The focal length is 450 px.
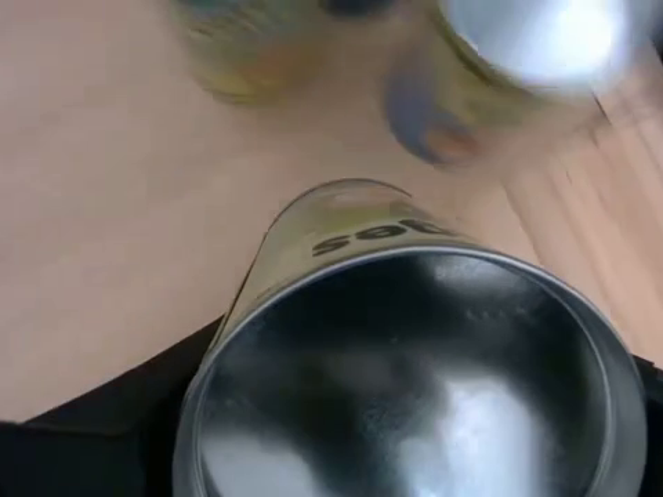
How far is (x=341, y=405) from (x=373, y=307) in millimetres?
20

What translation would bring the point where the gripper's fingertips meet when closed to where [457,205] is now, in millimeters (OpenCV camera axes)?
(51, -41, 115)

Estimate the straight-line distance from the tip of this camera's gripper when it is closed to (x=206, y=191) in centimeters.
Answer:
14.3

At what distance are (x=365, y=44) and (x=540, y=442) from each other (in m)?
0.204

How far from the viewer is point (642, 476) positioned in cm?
6.4

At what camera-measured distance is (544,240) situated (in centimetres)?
26.2

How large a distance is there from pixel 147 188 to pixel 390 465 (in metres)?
0.183

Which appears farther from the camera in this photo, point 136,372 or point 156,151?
point 156,151

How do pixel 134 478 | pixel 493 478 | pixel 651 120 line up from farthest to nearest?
pixel 651 120
pixel 493 478
pixel 134 478

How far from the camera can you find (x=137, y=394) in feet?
0.215

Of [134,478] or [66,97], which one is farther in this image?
[66,97]

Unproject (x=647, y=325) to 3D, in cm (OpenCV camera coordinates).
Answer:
(19.1, 4.6, 26.3)

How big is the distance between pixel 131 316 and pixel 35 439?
18.7 cm

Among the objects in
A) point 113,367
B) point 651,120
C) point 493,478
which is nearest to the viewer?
point 493,478

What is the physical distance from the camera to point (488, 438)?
0.276 feet

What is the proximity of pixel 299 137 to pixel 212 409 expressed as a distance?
0.545 ft

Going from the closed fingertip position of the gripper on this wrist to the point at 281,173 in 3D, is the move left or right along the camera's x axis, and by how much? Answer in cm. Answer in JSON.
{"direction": "left", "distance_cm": 3.8}

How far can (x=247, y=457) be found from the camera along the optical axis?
0.083 metres

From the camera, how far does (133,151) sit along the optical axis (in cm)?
22.1

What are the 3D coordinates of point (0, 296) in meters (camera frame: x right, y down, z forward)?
(-0.156, 0.023, 0.213)

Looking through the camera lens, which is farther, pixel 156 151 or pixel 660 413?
pixel 156 151

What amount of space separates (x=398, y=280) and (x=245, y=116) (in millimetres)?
168

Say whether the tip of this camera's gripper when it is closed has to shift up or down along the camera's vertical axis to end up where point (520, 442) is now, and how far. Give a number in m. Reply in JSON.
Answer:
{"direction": "down", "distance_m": 0.018}

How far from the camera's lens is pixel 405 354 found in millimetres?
84

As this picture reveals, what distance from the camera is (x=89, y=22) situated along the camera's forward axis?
0.222 metres

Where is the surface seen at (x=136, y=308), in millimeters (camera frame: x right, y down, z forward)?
(-94, 29, 216)

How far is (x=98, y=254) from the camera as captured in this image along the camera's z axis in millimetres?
217
